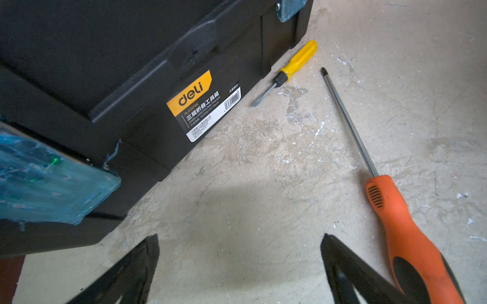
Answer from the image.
Q: If I tell someone standing where the camera is to look right of the orange screwdriver at <423, 276> to find the small yellow screwdriver at <307, 52>, is that correct advice? Format: JSON
A: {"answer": "no"}
Q: As the camera sees it, are both 'the gripper isn't right of the orange screwdriver at <423, 276>' and 'the orange screwdriver at <423, 276> isn't left of the gripper' true? Format: JSON
A: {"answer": "yes"}
Q: Would shoving the toolbox at <127, 75> rightward bring it closer to the middle of the picture? Format: JSON
A: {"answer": "yes"}
